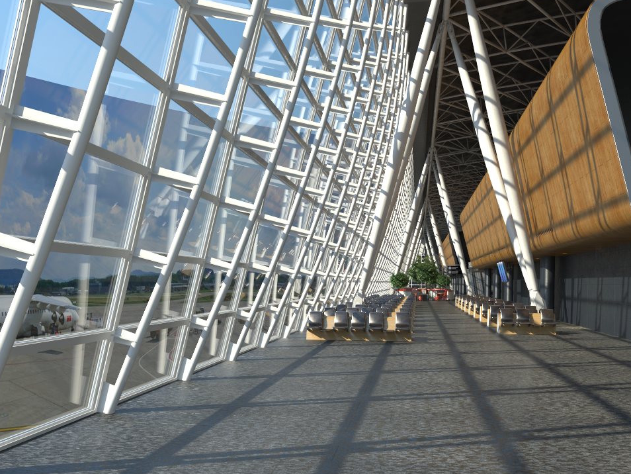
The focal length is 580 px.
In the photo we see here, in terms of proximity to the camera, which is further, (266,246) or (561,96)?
(561,96)

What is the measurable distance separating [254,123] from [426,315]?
859 inches

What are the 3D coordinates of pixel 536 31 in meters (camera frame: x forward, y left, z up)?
(38.04, -13.89, 12.79)

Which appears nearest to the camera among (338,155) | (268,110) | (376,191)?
(268,110)

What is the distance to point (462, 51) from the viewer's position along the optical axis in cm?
3982

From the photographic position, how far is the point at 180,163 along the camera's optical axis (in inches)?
351

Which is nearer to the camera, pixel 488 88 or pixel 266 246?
pixel 266 246

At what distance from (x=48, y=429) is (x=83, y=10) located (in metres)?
4.65

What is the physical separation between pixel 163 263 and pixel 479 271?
179ft

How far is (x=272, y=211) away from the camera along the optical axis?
14.4 metres

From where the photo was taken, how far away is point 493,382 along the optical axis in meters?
10.2

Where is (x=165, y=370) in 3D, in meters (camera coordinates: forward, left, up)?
(10.05, 2.64, -2.33)

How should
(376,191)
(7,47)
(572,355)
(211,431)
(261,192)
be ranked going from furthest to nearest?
(376,191), (572,355), (261,192), (211,431), (7,47)

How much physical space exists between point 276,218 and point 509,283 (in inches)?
1165

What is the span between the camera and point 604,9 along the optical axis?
13.7 m

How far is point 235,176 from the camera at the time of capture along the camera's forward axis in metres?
11.3

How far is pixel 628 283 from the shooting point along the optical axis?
1837cm

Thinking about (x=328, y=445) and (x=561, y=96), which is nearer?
(x=328, y=445)

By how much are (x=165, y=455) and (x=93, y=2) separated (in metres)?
4.27

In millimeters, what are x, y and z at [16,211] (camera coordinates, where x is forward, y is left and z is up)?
(5667, 2861, 236)

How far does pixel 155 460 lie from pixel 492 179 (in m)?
23.8

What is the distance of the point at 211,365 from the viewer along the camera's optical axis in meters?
12.3

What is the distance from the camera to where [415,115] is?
28348mm
